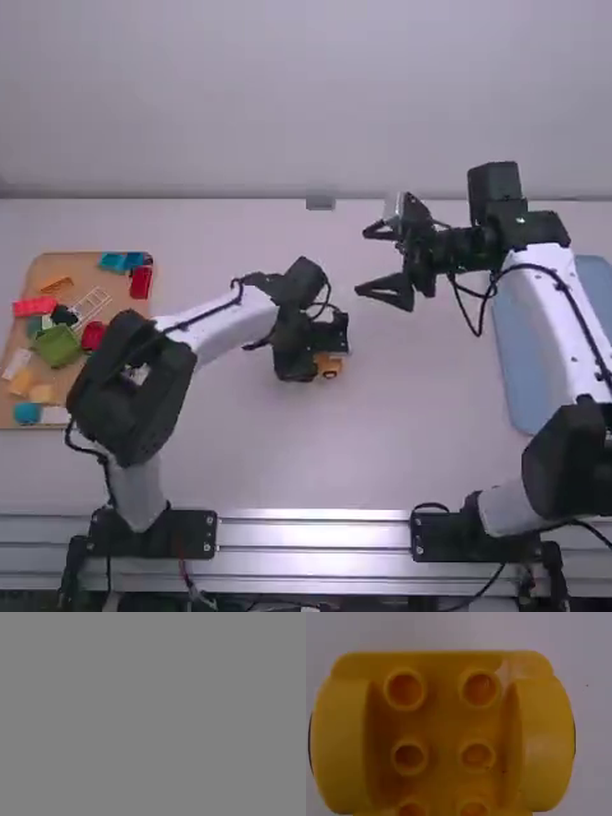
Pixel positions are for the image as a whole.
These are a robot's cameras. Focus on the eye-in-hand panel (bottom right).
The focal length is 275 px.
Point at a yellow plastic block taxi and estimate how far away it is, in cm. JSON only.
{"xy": [440, 736], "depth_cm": 6.9}
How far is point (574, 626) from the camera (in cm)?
13.1
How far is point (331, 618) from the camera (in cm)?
12.5
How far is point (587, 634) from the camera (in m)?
0.132
